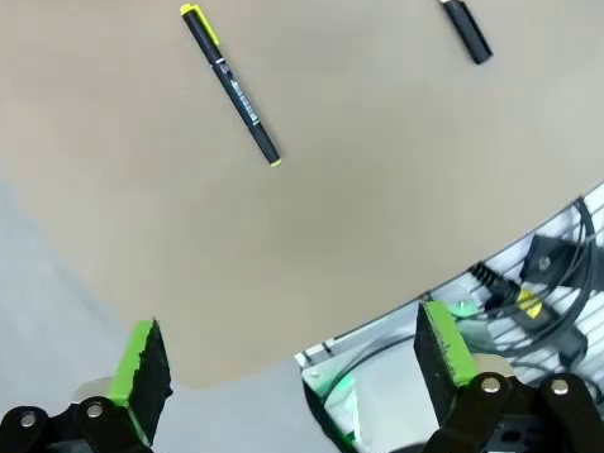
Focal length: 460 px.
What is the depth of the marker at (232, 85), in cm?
33.7
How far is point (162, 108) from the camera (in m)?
0.343
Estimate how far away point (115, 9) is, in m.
0.323
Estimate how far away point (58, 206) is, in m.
0.386
